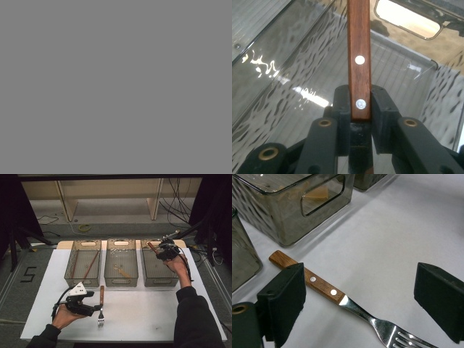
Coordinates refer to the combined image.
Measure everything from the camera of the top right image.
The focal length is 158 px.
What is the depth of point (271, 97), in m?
0.193
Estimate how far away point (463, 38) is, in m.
0.176
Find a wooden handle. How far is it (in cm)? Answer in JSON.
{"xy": [358, 54], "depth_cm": 9.3}
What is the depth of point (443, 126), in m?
0.146
